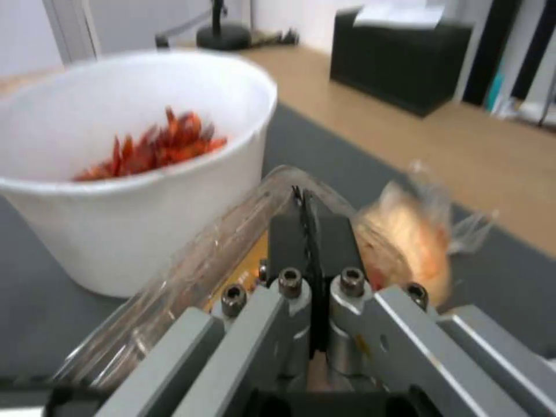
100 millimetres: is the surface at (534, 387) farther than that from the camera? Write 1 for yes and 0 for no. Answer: 0
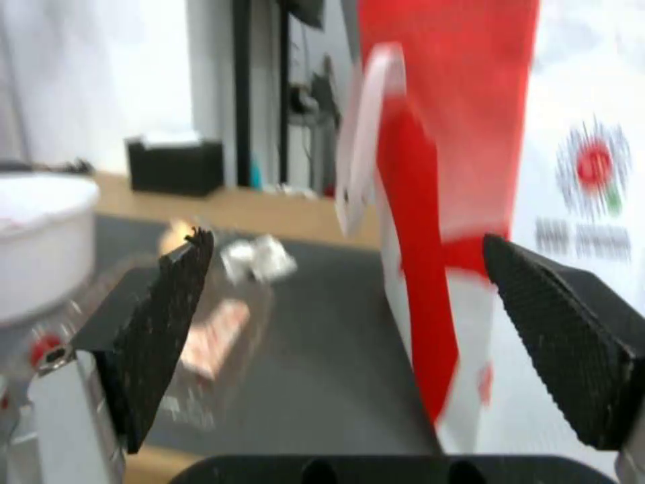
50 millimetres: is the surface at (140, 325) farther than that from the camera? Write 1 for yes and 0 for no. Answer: 1
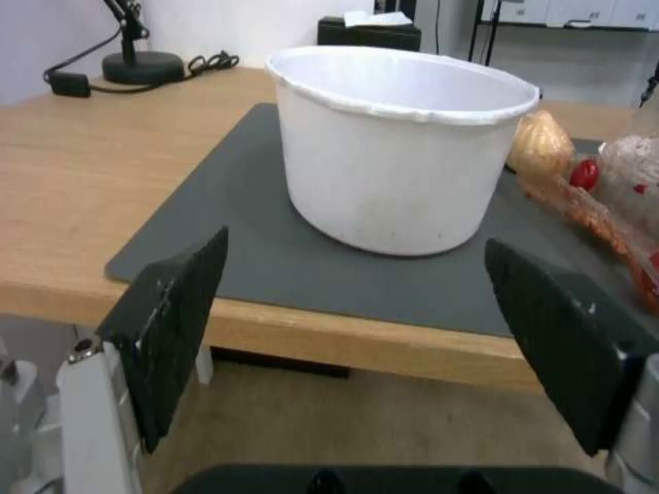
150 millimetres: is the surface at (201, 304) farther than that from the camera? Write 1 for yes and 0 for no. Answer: 0
